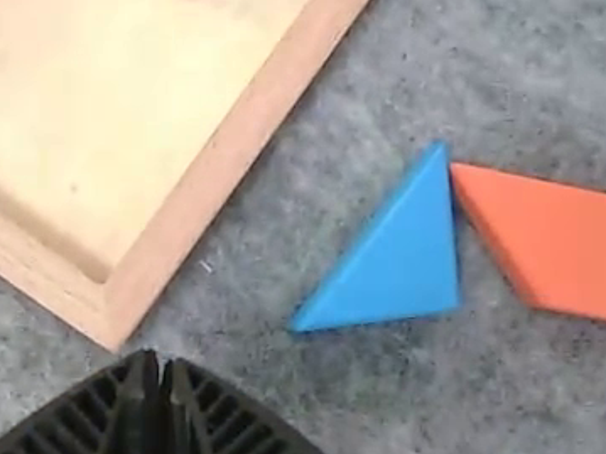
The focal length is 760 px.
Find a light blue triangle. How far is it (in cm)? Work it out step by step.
Location: (392, 257)
Endpoints: (360, 231), (457, 307)
Size in the image = sqrt((457 - 360)^2 + (307 - 231)^2) = 123 px
True size: about 2.5 cm
Depth = focal length * true size / size in the image = 760 * 2.5 / 123 = 15.4 cm
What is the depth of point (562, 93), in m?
0.17
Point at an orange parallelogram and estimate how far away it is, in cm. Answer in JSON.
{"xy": [596, 257], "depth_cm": 15.7}
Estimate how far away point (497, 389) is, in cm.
16.2
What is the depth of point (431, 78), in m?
0.17
